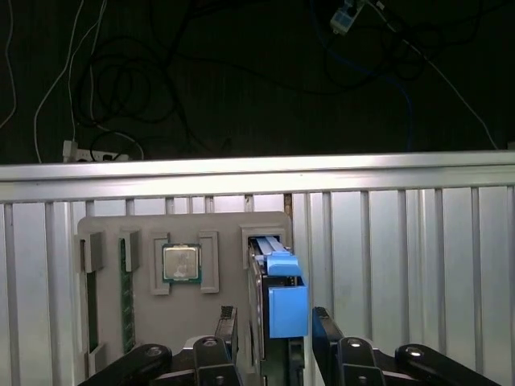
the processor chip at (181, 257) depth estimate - 300mm
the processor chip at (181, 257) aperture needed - 34mm
